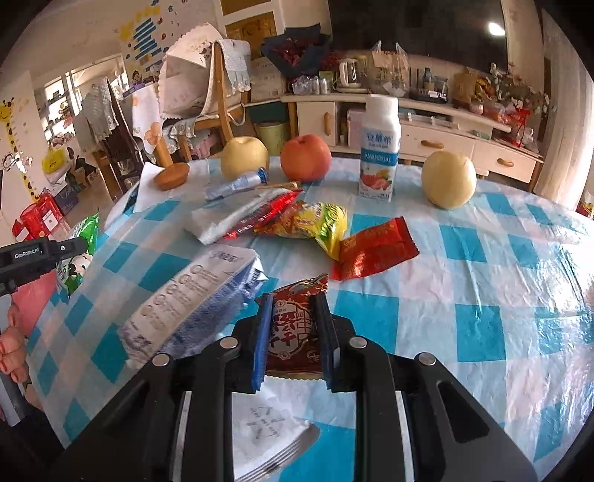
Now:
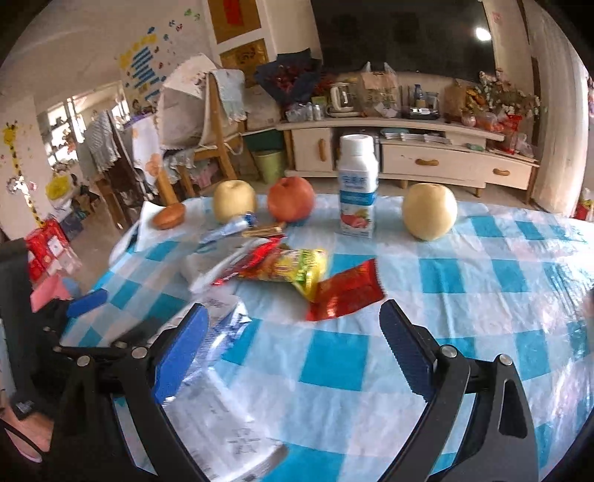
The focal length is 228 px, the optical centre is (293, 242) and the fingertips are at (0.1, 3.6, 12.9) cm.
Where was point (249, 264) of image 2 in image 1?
[265, 217]
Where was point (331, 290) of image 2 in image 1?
[357, 247]
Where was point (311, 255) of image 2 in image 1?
[334, 210]
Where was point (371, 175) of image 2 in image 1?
[396, 136]
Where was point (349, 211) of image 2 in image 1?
[370, 170]
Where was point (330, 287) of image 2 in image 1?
[355, 245]
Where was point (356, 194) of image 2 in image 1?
[380, 153]
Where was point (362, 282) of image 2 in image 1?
[391, 239]
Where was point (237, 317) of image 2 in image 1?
[253, 273]
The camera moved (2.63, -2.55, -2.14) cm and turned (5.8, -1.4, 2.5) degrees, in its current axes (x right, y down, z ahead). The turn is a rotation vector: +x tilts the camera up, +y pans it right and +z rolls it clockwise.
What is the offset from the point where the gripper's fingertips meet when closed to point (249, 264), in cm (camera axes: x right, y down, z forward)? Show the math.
In image 1: (265, 217)
Lens distortion: small
Corrected for the turn = (265, 217) rotated by (-5.8, 1.4, -2.5) degrees = (270, 241)
Parallax in y = 241 - 264 = -23 px
Pixels from centre = 241 - 242 = -1 px
Depth = (focal length * move down - pixels from centre * move ahead) / parallax = (228 * (-2.55) - (-1) * (-2.14)) / (-23) = (-581.4 - 2.14) / (-23) = -583.54 / (-23) = 25.4 cm
Right of the camera = (x - centre x) * depth / focal length = (249 - 293) * 25.4 / 228 = -4.9 cm
Down from the camera = (y - centre y) * depth / focal length = (264 - 242) * 25.4 / 228 = 2.5 cm
Offset = (right, down, depth) - fingertips = (-4.9, 2.5, 25.4) - (0.1, 3.6, 12.9) = (-5.0, -1.1, 12.5) cm
Between the fingers? no
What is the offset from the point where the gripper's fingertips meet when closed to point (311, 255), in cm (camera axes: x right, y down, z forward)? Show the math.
In image 1: (334, 210)
Lens distortion: small
Corrected for the turn = (334, 210) rotated by (-5.8, 1.4, -2.5) degrees = (338, 231)
Parallax in x = 338 - 311 = 27 px
Pixels from centre = 338 - 293 = 45 px
Depth = (focal length * move right - pixels from centre * move ahead) / parallax = (228 * 2.63 - 45 * (-2.14)) / 27 = (599.64 - (-96.3)) / 27 = 695.94 / 27 = 25.8 cm
Right of the camera = (x - centre x) * depth / focal length = (311 - 293) * 25.8 / 228 = 2.0 cm
Down from the camera = (y - centre y) * depth / focal length = (255 - 242) * 25.8 / 228 = 1.5 cm
Offset = (right, down, depth) - fingertips = (2.0, 1.5, 25.8) - (0.1, 3.6, 12.9) = (1.9, -2.1, 12.9) cm
Between the fingers? no
